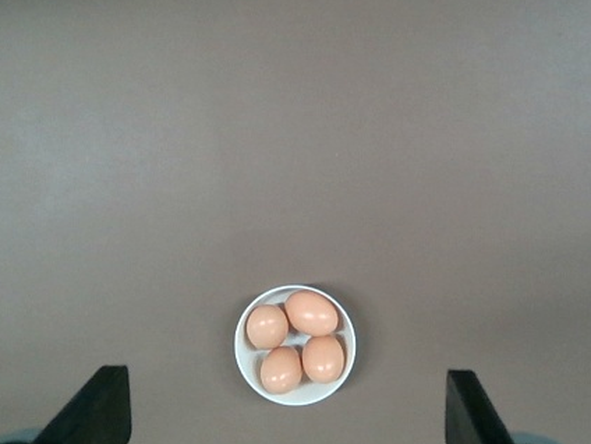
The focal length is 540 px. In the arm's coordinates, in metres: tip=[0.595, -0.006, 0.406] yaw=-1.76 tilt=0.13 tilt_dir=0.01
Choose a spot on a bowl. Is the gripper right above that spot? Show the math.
Bowl: at (296, 345)
Where the gripper would land: (324, 244)
Gap right in the picture ≈ -0.030 m
Gap up in the picture ≈ -0.103 m
Picture right, in the arm's axes = (cos(yaw), sin(yaw)) = (cos(-1.76), sin(-1.76)) = (-0.188, -0.982)
Picture up, in the arm's axes = (-sin(yaw), cos(yaw)) = (0.982, -0.188)
Move = gap right × picture right + gap up × picture up = -0.030 × (-0.188, -0.982) + (-0.103) × (0.982, -0.188) = (-0.096, 0.049) m
Goal = tip + move = (0.595, -0.006) + (-0.096, 0.049) = (0.499, 0.043) m
Length of the move = √((-0.096)² + 0.049²) = 0.108 m
Lined up (within 0.02 m)? 0.108 ≥ 0.02, so no
